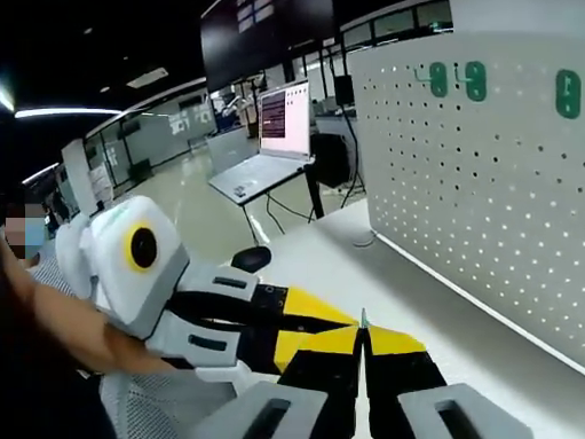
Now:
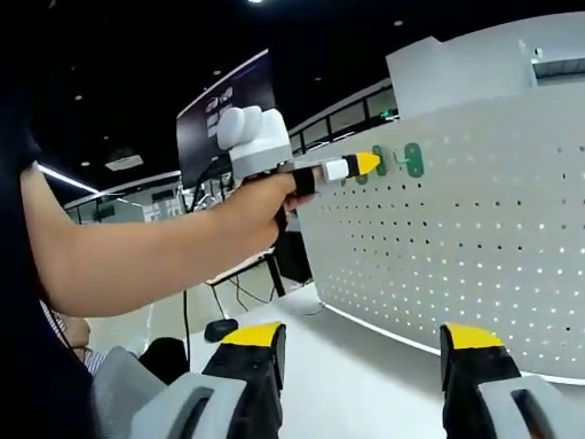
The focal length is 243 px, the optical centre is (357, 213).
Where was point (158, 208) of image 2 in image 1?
[186, 114]
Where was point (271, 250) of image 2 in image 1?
[312, 160]
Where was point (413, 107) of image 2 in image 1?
[471, 24]
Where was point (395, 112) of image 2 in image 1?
[448, 25]
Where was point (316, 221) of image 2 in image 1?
[387, 136]
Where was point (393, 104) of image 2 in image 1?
[446, 17]
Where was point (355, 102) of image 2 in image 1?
[403, 10]
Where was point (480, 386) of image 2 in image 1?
on the gripper
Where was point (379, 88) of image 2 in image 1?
out of view
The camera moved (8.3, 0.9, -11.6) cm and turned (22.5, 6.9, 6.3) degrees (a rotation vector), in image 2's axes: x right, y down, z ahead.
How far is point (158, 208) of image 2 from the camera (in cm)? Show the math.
In image 1: (186, 114)
Lens distortion: too large to triangulate
Depth by eye ≈ 441.5 cm
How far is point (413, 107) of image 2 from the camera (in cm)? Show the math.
In image 1: (471, 24)
Lens distortion: too large to triangulate
Depth by eye ≈ 277.7 cm
